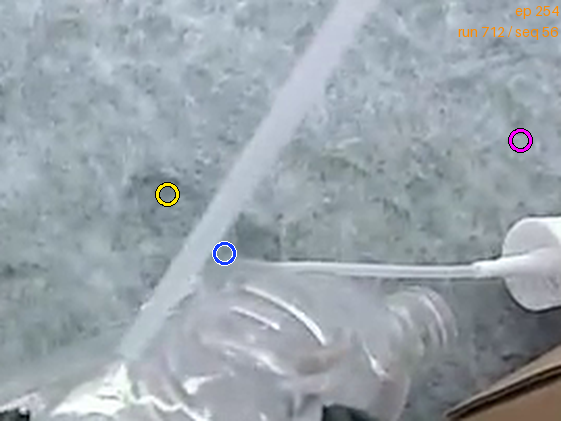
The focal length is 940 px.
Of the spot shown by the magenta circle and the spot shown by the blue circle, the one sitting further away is the spot shown by the magenta circle.
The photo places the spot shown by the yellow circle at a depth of 22.3 cm.
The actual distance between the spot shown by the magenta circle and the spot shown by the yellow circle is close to 10.2 cm.
